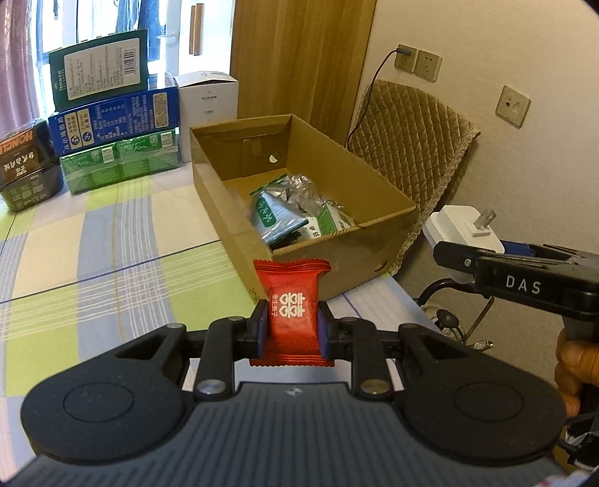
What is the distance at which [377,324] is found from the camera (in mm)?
349

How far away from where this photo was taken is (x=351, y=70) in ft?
2.779

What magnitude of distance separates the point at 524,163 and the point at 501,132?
0.101m

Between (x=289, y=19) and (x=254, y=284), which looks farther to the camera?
(x=289, y=19)

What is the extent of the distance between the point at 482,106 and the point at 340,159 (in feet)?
1.630

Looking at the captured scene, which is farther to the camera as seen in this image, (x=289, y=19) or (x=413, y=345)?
(x=289, y=19)

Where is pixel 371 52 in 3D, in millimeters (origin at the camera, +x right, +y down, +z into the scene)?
(270, -660, 805)

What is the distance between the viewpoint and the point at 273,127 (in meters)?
0.516

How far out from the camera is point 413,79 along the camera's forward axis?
0.713 metres

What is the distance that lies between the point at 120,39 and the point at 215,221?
387 millimetres

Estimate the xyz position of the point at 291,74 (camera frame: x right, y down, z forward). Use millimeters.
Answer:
(-12, -503, 753)

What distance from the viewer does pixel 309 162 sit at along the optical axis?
0.526 metres

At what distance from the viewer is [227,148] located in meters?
0.500

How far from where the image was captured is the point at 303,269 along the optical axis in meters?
0.155

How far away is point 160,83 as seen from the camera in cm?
46.6

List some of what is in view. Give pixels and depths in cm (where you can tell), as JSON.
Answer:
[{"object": "red candy", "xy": [292, 311], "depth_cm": 13.9}, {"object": "box", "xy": [240, 210]}]

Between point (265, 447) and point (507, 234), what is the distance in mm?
833
